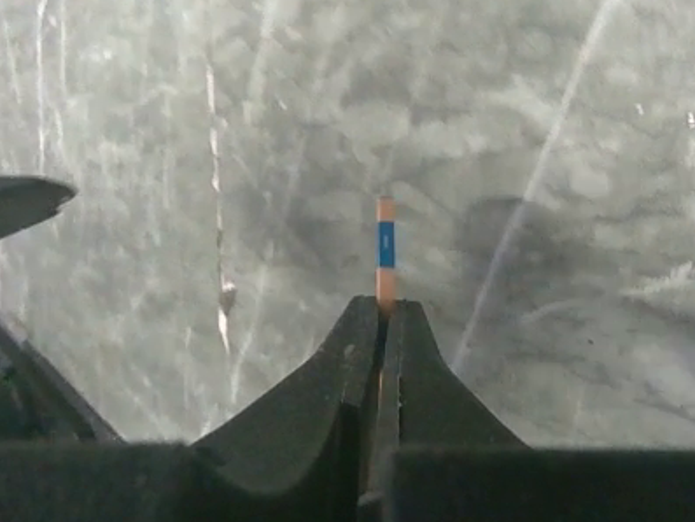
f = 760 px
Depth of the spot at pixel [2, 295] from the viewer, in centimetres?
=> approx. 55.8 centimetres
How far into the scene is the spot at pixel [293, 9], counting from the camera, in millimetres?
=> approx. 216 millimetres
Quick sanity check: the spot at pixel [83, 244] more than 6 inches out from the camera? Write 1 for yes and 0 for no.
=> 1
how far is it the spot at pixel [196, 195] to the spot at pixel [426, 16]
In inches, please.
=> approx. 5.5 inches
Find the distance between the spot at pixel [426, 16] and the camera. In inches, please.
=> approx. 6.9 inches
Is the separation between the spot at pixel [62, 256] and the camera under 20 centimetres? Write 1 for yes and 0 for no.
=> 0
